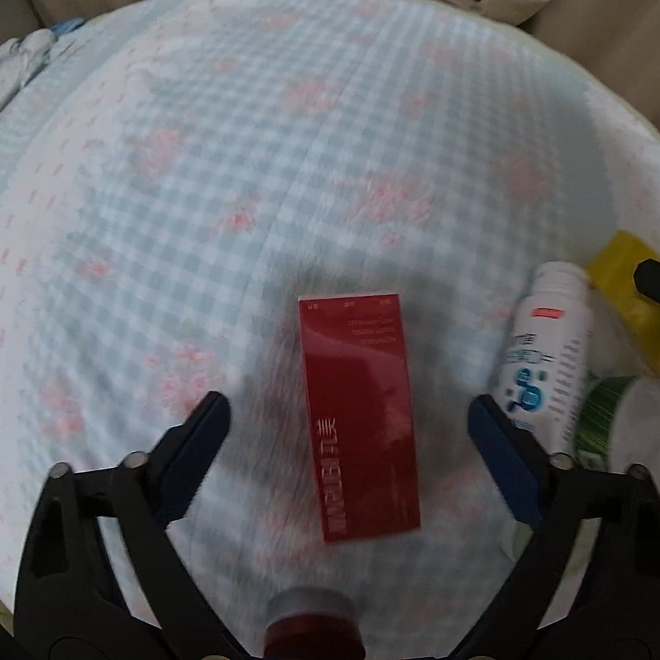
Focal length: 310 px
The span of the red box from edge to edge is 1.6 inches.
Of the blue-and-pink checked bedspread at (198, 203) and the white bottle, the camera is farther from the blue-and-pink checked bedspread.
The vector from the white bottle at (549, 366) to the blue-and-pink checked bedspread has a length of 8.5 inches.
